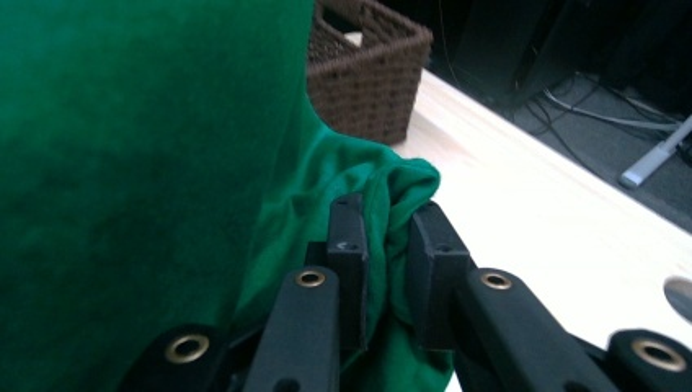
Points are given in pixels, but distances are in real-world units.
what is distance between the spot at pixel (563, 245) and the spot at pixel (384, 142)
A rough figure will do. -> 203 mm
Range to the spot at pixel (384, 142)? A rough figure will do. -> 394 mm
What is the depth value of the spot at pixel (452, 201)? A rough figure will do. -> 357 mm
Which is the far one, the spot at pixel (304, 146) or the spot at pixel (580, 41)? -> The spot at pixel (580, 41)
